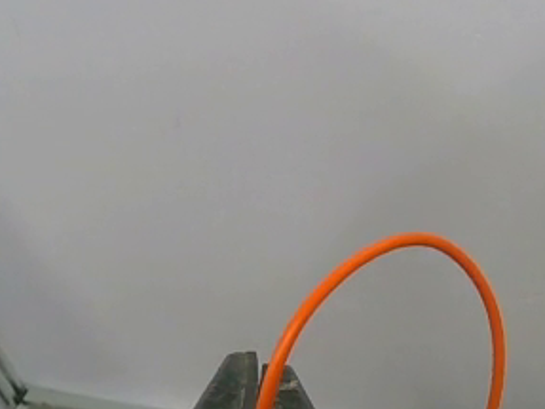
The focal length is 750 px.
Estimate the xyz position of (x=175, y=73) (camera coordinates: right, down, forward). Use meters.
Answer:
(-0.077, -0.103, 0.606)

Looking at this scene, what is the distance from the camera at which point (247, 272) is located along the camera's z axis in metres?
0.708

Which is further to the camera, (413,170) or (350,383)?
(350,383)

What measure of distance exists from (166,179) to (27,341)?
1.232 ft

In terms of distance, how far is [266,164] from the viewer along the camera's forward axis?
2.053ft

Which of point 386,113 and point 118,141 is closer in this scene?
point 386,113

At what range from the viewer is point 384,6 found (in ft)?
1.694

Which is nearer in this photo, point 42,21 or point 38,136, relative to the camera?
point 42,21

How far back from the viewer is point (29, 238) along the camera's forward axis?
794 mm

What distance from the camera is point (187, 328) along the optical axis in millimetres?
790

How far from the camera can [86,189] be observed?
71.9 cm

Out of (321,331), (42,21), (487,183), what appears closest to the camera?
(487,183)

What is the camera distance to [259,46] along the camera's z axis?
1.858 ft

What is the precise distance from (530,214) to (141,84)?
1.067 ft

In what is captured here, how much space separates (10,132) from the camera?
711mm

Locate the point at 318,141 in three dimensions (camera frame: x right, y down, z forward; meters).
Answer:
(0.036, -0.048, 0.594)

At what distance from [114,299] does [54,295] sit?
8.5 centimetres

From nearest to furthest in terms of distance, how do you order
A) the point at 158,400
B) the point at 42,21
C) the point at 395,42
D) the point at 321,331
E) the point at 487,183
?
the point at 395,42 → the point at 487,183 → the point at 42,21 → the point at 321,331 → the point at 158,400

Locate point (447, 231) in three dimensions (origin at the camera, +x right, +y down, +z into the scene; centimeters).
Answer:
(14.0, 2.2, 59.9)

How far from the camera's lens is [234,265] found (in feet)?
2.321

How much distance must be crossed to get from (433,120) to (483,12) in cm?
8.6

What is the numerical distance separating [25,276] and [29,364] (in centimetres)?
16.9

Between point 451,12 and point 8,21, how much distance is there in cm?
36.2
